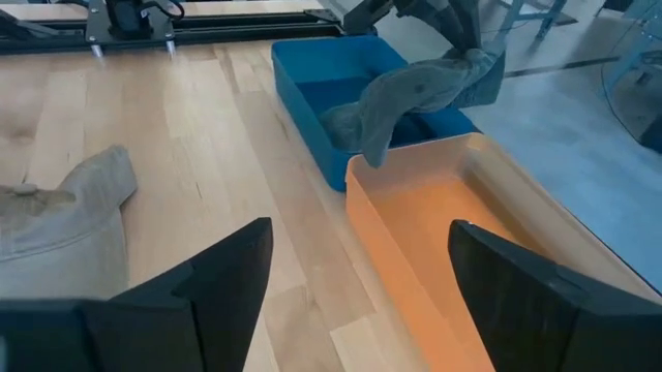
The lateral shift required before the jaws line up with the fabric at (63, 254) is twenty-one centimetres to the left.
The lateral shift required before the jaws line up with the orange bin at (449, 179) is fourteen centimetres to the right.
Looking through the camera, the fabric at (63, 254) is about twenty-five centimetres away.
